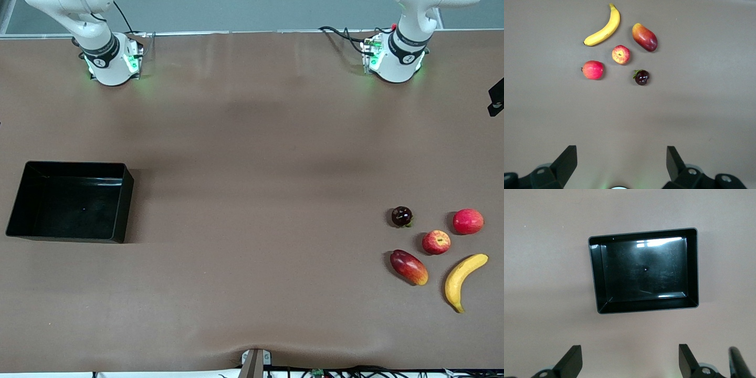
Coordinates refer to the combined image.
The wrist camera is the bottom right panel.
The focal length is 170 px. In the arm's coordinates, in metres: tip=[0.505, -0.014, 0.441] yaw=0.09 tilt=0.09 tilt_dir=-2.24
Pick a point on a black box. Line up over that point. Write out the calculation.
Black box: pixel (596, 274)
Going straight down, the gripper lands at: (644, 280)
Offset right in the picture: about -0.153 m
Offset up in the picture: about 0.035 m
Picture right, in the arm's axes = (cos(yaw), sin(yaw)) = (cos(0.09), sin(0.09)) = (0.996, 0.090)
Picture up, in the arm's axes = (-sin(yaw), cos(yaw)) = (-0.090, 0.996)
Move = offset right * picture right + offset up * picture up = -0.153 * (0.996, 0.090) + 0.035 * (-0.090, 0.996) = (-0.156, 0.021) m
Target = tip + move = (0.505, -0.014) + (-0.156, 0.021) = (0.349, 0.007) m
Distance to move = sqrt((-0.156)^2 + 0.021^2) = 0.157 m
Lined up to begin with (within 0.02 m)? 0.157 >= 0.02, so no
